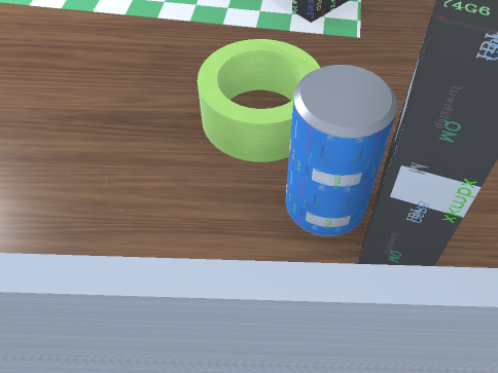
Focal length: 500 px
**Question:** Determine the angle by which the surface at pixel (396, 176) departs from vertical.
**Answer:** 0 deg

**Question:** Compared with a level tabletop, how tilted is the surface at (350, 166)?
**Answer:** 90 deg

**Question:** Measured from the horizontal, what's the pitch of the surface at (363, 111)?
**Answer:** 0 deg

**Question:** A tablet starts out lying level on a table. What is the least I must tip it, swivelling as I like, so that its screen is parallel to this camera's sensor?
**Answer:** 37 deg

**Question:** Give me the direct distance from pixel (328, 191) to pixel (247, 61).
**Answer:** 18 cm

